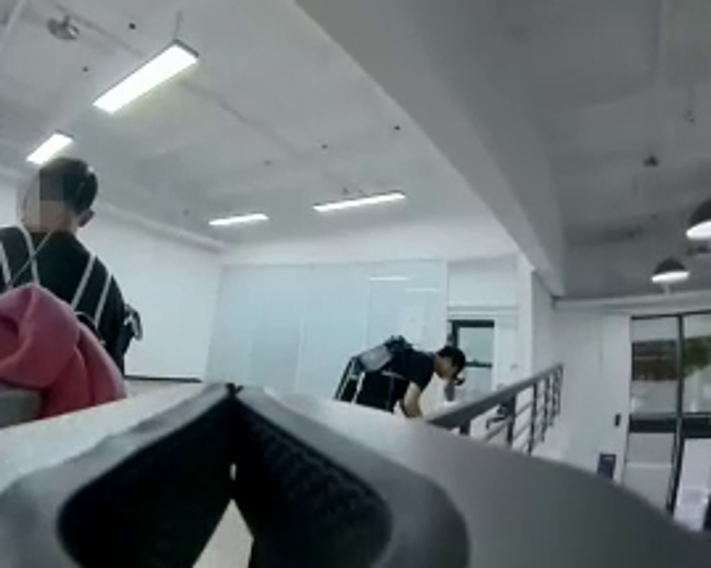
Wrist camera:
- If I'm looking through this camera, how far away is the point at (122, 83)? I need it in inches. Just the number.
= 83.9
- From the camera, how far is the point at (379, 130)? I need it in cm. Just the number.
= 447.8
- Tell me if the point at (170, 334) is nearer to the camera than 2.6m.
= no
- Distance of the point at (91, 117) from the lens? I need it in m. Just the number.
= 4.004
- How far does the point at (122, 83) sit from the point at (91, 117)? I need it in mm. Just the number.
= 2694
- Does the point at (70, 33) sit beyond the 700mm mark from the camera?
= yes
